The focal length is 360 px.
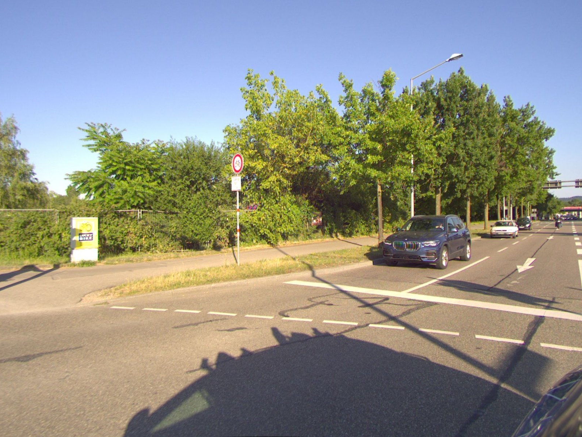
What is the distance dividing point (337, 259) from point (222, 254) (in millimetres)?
4725

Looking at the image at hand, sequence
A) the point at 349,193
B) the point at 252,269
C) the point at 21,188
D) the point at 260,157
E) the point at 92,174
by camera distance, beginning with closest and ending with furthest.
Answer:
the point at 252,269
the point at 92,174
the point at 260,157
the point at 349,193
the point at 21,188

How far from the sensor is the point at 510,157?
37164 millimetres

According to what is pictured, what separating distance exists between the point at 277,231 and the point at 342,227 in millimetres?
7989

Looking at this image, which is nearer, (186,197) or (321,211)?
(186,197)

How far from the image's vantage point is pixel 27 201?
35.4 m

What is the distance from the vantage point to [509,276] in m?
9.65

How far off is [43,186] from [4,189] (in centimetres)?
376

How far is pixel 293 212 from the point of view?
1920 cm

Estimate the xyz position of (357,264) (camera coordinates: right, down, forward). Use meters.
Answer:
(2.29, 1.52, 12.67)

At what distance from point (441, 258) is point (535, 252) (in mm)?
7309

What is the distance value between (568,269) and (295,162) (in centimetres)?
1255

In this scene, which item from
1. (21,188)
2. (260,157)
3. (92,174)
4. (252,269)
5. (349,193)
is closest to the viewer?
(252,269)

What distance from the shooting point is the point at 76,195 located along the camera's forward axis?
16.3 metres

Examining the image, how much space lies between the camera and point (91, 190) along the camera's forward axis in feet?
52.0

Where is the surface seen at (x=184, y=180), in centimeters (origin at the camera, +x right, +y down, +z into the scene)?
(-499, -171, 1662)

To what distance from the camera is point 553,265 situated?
39.0 feet

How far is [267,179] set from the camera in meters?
17.4

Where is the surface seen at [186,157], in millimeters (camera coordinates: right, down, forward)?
(-5080, -2839, 17203)

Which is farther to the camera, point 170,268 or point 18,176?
point 18,176

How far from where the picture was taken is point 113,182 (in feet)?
52.2

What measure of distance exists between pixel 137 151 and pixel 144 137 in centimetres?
93

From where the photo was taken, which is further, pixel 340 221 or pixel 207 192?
pixel 340 221
